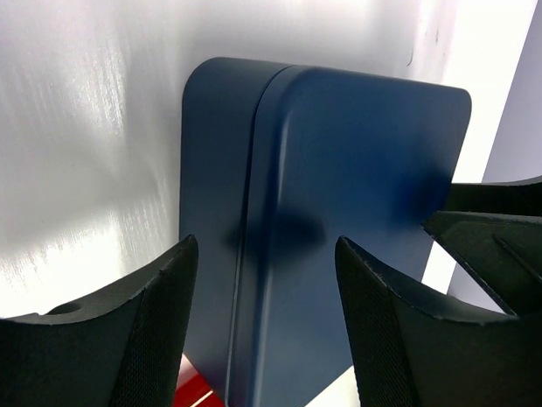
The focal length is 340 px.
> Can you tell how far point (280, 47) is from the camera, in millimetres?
184 millimetres
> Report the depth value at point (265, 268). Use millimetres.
131 millimetres
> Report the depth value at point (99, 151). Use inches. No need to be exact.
6 inches
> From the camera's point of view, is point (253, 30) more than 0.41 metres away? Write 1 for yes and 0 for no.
0
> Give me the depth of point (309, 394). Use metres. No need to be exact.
0.20 metres
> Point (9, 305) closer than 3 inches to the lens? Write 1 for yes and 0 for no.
0
